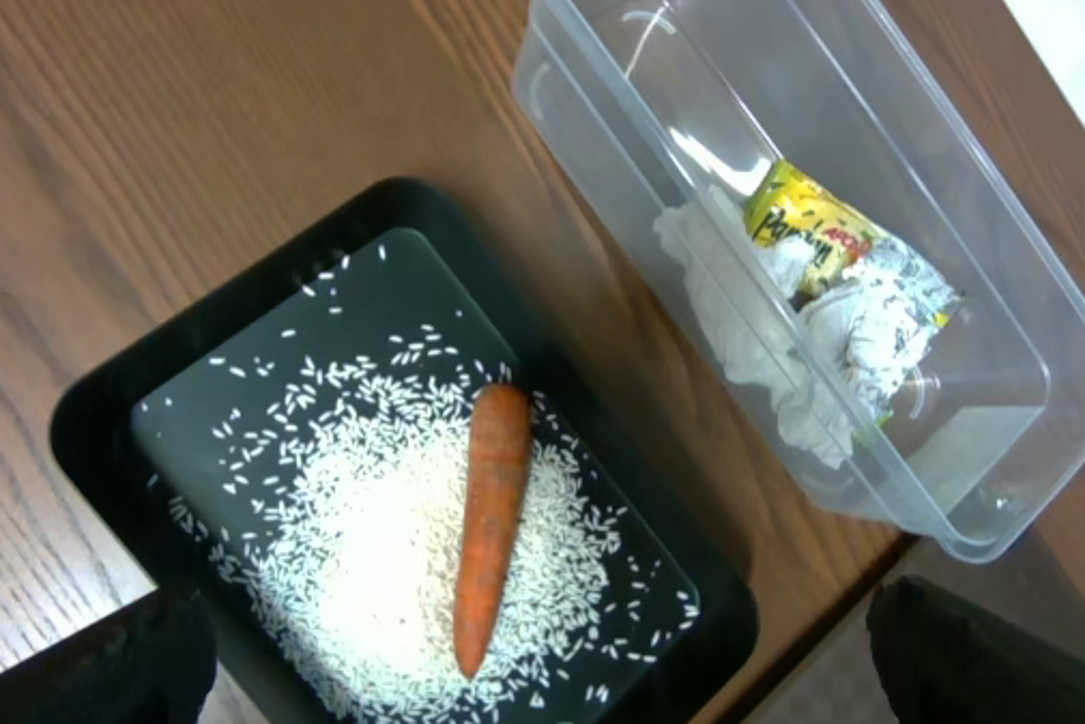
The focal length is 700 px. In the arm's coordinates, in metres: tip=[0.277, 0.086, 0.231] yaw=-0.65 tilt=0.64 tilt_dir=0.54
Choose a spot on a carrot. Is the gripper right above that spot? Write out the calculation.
Carrot: at (501, 426)
Where the gripper would land: (398, 508)
Error right in the picture ≈ 0.042 m
Error up in the picture ≈ 0.037 m
Picture right, in the arm's axes = (cos(yaw), sin(yaw)) = (cos(-0.65), sin(-0.65)) = (0.796, -0.605)
Picture up, in the arm's axes = (-sin(yaw), cos(yaw)) = (0.605, 0.796)
Move = error right × picture right + error up × picture up = 0.042 × (0.796, -0.605) + 0.037 × (0.605, 0.796) = (0.056, 0.004) m
Goal = tip + move = (0.277, 0.086) + (0.056, 0.004) = (0.333, 0.090) m
Distance to move = √(0.056² + 0.004²) = 0.056 m
Lined up (within 0.02 m)? 0.056 ≥ 0.02, so no
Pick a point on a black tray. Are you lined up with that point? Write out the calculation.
Black tray: at (110, 443)
Where the gripper would land: (398, 508)
Error right in the picture ≈ -0.122 m
Error up in the picture ≈ 0.027 m
Picture right, in the arm's axes = (cos(yaw), sin(yaw)) = (cos(-0.65), sin(-0.65)) = (0.796, -0.605)
Picture up, in the arm's axes = (-sin(yaw), cos(yaw)) = (0.605, 0.796)
Move = error right × picture right + error up × picture up = -0.122 × (0.796, -0.605) + 0.027 × (0.605, 0.796) = (-0.081, 0.095) m
Goal = tip + move = (0.277, 0.086) + (-0.081, 0.095) = (0.196, 0.181) m
Distance to move = √((-0.081)² + 0.095²) = 0.125 m
Lined up (within 0.02 m)? 0.125 ≥ 0.02, so no
